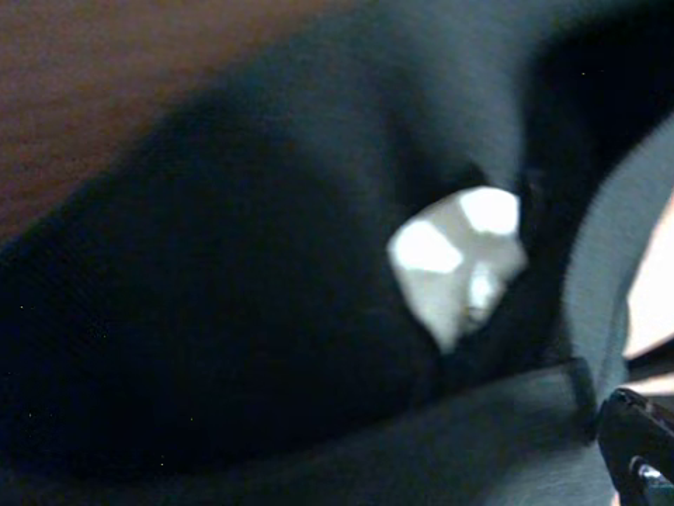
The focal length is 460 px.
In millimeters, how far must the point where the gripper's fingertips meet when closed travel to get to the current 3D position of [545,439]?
38

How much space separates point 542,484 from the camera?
0.096m

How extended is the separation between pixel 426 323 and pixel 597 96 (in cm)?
11.8

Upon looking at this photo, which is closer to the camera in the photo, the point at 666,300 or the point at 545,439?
the point at 545,439

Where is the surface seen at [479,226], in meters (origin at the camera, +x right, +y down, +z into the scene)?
(0.046, -0.008, 0.145)

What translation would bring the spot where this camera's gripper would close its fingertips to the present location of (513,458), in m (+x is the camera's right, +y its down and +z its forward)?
(0.029, 0.011, 0.000)

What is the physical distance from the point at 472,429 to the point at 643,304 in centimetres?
22.1

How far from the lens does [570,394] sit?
3.90 inches

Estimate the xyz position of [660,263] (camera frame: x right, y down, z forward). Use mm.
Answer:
(197, 6, 258)

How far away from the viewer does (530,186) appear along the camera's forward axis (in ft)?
0.517

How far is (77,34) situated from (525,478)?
0.124 meters

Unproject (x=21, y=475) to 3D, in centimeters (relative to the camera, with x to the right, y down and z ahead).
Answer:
(-4.3, 3.1, 6.7)

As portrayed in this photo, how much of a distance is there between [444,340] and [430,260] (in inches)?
0.98

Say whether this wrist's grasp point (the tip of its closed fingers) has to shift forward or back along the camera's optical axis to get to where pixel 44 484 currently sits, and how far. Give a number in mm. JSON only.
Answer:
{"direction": "back", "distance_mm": 26}

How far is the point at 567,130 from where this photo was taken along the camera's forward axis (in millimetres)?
165

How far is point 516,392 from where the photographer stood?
9.8cm

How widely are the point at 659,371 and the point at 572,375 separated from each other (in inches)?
4.70

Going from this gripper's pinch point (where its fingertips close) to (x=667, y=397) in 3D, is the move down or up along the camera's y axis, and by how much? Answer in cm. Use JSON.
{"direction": "down", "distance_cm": 2.6}

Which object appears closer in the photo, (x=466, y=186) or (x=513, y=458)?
(x=513, y=458)

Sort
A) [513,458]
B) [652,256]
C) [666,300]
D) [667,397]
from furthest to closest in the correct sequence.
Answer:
[666,300], [652,256], [667,397], [513,458]

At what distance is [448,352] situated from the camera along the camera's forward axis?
5.39 inches

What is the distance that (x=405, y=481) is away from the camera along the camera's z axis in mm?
89

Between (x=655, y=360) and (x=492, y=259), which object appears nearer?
(x=492, y=259)

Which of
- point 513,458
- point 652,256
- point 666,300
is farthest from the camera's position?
point 666,300

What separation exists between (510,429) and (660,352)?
13.5 cm

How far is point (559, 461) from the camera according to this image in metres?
0.097

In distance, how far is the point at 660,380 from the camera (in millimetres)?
181
